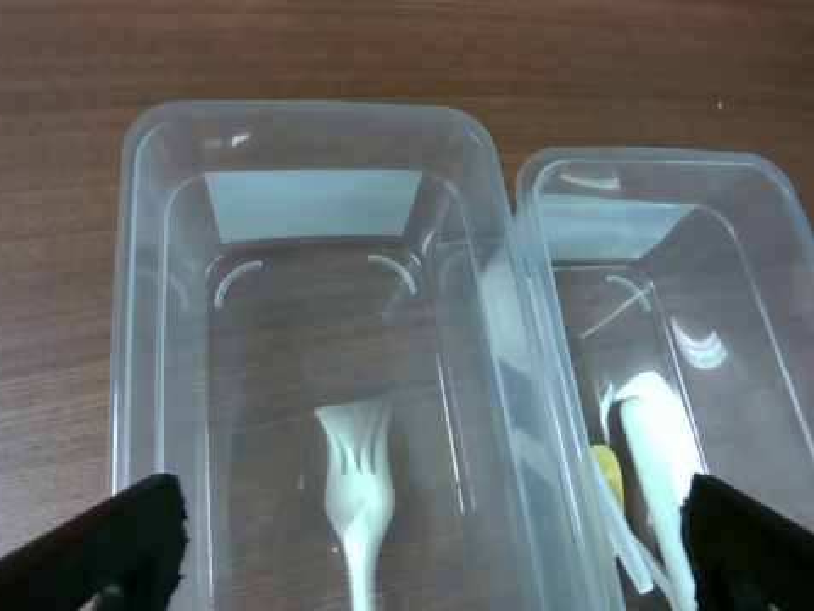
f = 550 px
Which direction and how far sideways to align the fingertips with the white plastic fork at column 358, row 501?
Left by 3.5 cm.

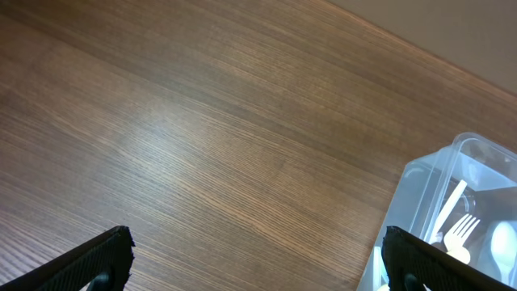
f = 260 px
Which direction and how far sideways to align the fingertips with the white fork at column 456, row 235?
Right by 26.5 cm.

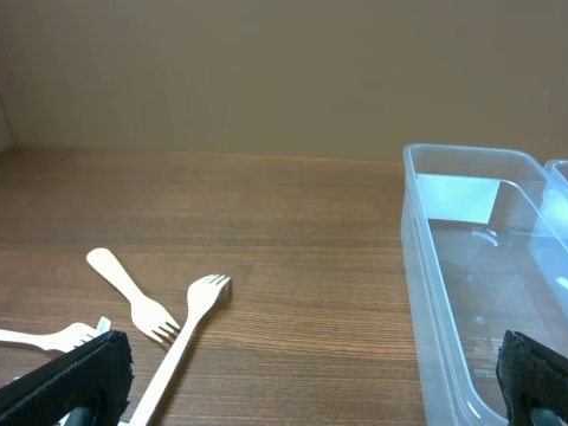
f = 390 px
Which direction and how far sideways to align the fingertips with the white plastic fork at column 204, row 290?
Left by 9.8 cm.

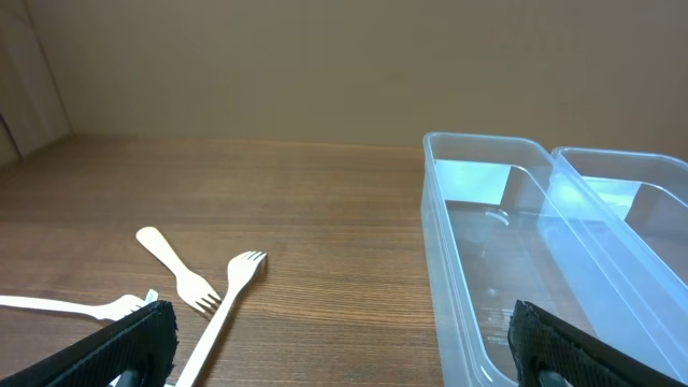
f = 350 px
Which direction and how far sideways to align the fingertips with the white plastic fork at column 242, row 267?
Left by 9.8 cm.

